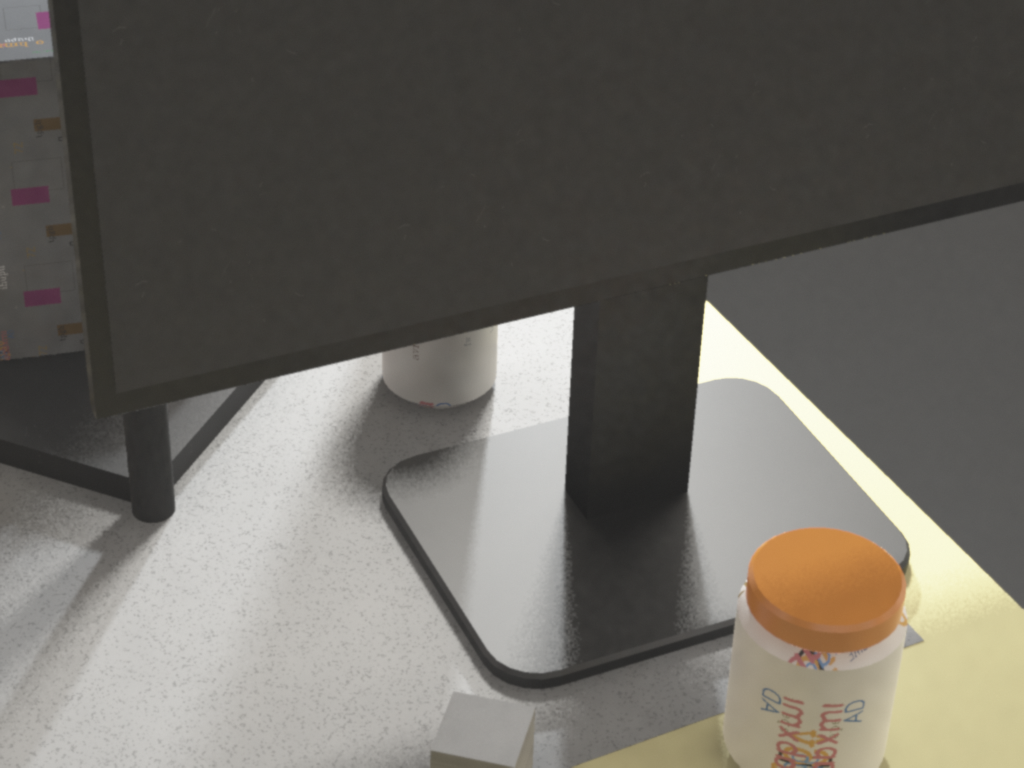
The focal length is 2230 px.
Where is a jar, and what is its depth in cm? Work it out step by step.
Pixel: (815, 653)
Edge pixels: (733, 641), (900, 661)
Apparent size = √((900 − 733)² + (661 − 641)²) = 168 px
True size ≈ 6.8 cm
Depth = focal length × true size / apparent size = 2230 × 6.8 / 168 = 90.3 cm
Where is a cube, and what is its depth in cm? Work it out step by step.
Pixel: (484, 734)
Edge pixels: (438, 729), (533, 729)
Apparent size = 533 − 438 = 95 px
True size ≈ 3.9 cm
Depth = focal length × true size / apparent size = 2230 × 3.9 / 95 = 91.5 cm
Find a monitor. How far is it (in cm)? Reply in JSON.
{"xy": [512, 206], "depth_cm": 93.1}
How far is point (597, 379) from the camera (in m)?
1.022
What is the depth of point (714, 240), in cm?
99.0
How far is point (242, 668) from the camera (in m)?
0.997
